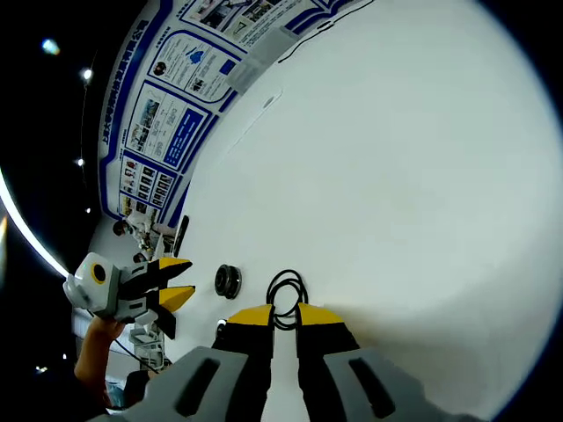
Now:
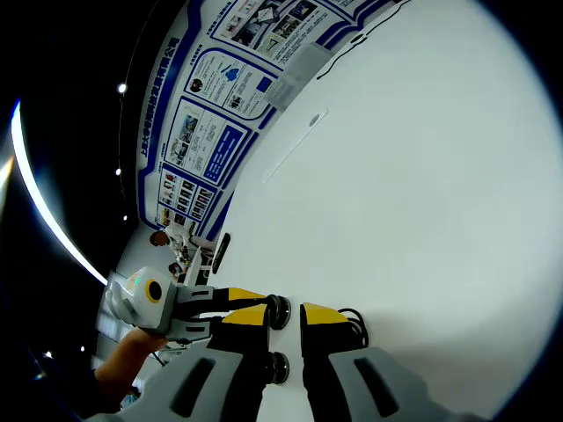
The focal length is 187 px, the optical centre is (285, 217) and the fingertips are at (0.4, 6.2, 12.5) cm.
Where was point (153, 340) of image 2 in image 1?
[108, 325]
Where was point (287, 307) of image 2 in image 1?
[237, 276]
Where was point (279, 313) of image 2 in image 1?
[230, 281]
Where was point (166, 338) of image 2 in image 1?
[116, 319]
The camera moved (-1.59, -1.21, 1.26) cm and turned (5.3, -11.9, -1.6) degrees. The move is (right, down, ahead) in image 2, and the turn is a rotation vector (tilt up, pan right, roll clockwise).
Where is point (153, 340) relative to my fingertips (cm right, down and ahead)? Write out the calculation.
In image 1: (108, 325)
Lens distortion: too large to triangulate
Depth by eye: about 15.8 cm
Right of the camera: about -17.3 cm
Down from the camera: about 16.2 cm
From the fingertips = (right, down, depth) - fingertips = (-17.3, 16.2, 15.8) - (0.4, 6.2, 12.5) = (-17.7, 10.0, 3.3) cm
Between the fingers? no
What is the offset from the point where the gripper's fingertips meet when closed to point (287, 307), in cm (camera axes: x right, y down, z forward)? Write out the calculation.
In image 1: (237, 276)
Lens distortion: too large to triangulate
Depth by eye: about 20.0 cm
Right of the camera: about 0.2 cm
Down from the camera: about 10.4 cm
From the fingertips = (right, down, depth) - fingertips = (0.2, 10.4, 20.0) - (0.4, 6.2, 12.5) = (-0.2, 4.2, 7.5) cm
Between the fingers? no
